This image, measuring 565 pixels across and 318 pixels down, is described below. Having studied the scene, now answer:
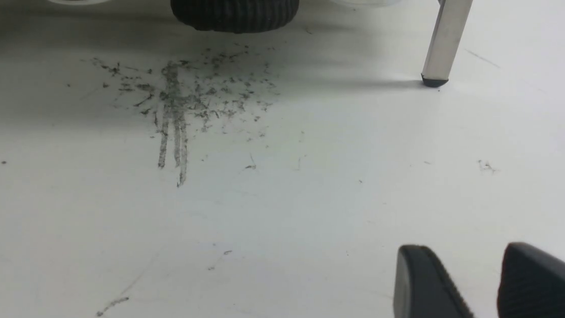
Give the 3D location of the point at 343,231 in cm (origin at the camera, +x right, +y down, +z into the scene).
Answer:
(3.7, 4.4, 27.6)

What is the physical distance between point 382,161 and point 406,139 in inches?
1.33

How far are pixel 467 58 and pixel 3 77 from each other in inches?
15.97

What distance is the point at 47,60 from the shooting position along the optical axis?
15.97 inches

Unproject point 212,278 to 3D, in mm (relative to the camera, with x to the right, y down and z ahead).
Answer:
(-38, 65, 249)

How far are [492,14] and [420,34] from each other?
10.3 cm

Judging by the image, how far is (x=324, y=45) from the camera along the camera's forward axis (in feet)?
1.46

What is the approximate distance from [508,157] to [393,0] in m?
0.14

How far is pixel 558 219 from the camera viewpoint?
11.37 inches

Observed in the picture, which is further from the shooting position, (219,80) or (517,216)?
(219,80)

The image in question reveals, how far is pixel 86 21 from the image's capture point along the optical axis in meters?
0.46

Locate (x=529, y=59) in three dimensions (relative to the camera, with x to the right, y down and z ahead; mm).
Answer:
(232, -94, 436)

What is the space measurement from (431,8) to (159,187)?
14.59 inches

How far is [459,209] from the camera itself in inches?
11.53

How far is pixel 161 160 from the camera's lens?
31.7 centimetres

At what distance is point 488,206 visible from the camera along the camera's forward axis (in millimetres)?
295

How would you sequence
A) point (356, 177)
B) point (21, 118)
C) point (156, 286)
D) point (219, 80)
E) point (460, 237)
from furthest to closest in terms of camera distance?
point (219, 80), point (21, 118), point (356, 177), point (460, 237), point (156, 286)

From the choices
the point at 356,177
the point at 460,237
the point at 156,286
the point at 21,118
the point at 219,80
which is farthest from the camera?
the point at 219,80

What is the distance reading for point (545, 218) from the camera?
28.9cm

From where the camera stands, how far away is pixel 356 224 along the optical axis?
281 mm

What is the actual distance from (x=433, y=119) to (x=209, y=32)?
0.23 metres

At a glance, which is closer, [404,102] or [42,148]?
[42,148]

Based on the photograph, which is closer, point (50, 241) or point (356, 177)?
point (50, 241)
